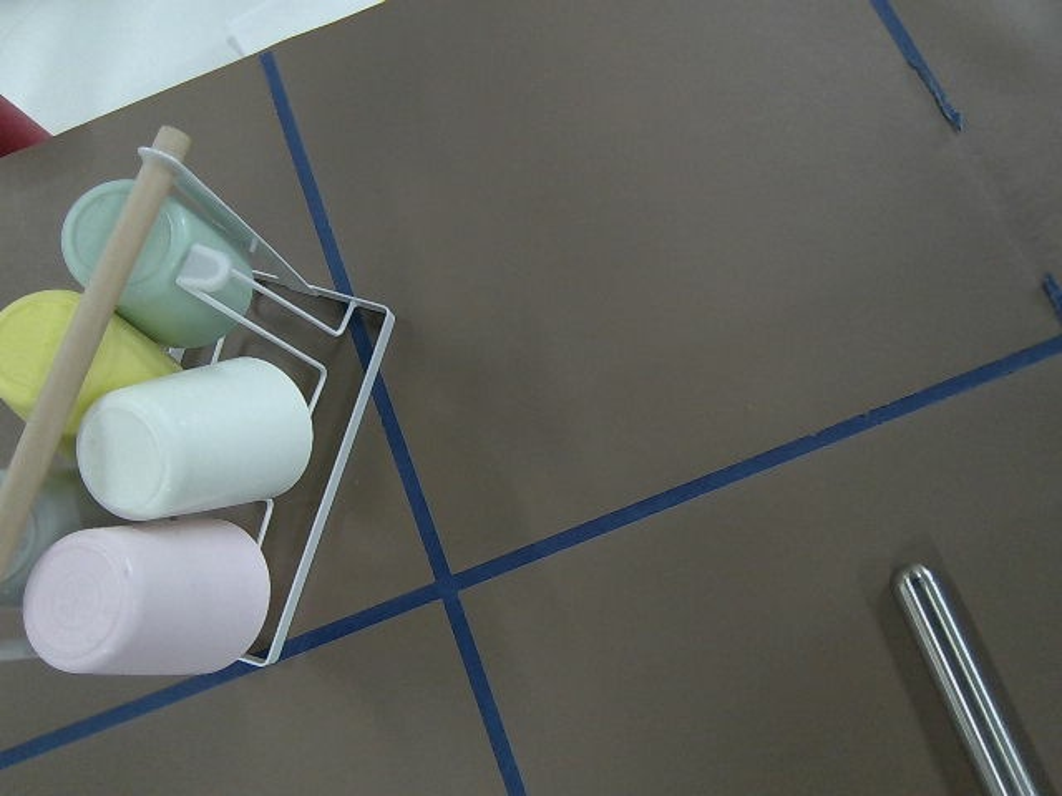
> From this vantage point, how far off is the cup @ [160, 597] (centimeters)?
32.0
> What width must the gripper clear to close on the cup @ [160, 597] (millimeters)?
63
